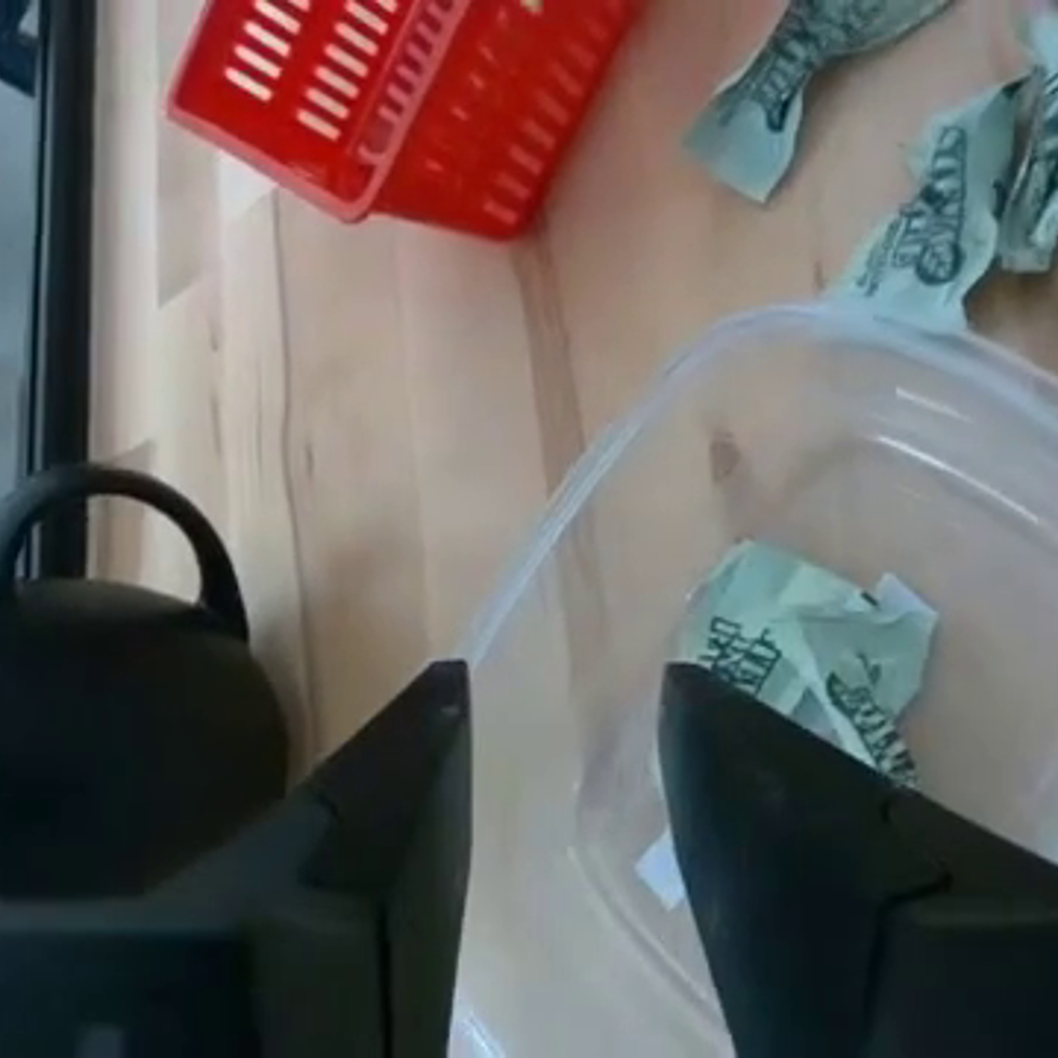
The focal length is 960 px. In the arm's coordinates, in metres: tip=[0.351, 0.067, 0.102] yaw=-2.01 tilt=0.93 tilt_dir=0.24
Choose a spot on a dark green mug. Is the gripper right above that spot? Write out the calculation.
Dark green mug: pixel (45, 747)
Going straight down, the gripper lands at: (866, 759)
Error right in the image ≈ -0.158 m
Error up in the image ≈ 0.007 m
Image right, in the arm's axes = (cos(yaw), sin(yaw)) = (cos(-2.01), sin(-2.01)) = (-0.425, -0.905)
Image up, in the arm's axes = (-sin(yaw), cos(yaw)) = (0.905, -0.425)
Move = error right × image right + error up × image up = -0.158 × (-0.425, -0.905) + 0.007 × (0.905, -0.425) = (0.073, 0.140) m
New position = tip + move = (0.351, 0.067) + (0.073, 0.140) = (0.424, 0.207) m
Length of the move = √(0.073² + 0.140²) = 0.158 m
Lined up (within 0.02 m)? 0.158 ≥ 0.02, so no
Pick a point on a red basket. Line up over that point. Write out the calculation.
Red basket: pixel (436, 101)
Going straight down, the gripper lands at: (866, 759)
Error right in the image ≈ -0.053 m
Error up in the image ≈ 0.142 m
Image right, in the arm's axes = (cos(yaw), sin(yaw)) = (cos(-2.01), sin(-2.01)) = (-0.425, -0.905)
Image up, in the arm's axes = (-sin(yaw), cos(yaw)) = (0.905, -0.425)
Move = error right × image right + error up × image up = -0.053 × (-0.425, -0.905) + 0.142 × (0.905, -0.425) = (0.151, -0.012) m
New position = tip + move = (0.351, 0.067) + (0.151, -0.012) = (0.502, 0.055) m
Length of the move = √(0.151² + (-0.012)²) = 0.151 m
Lined up to begin with (within 0.02 m)? 0.151 ≥ 0.02, so no
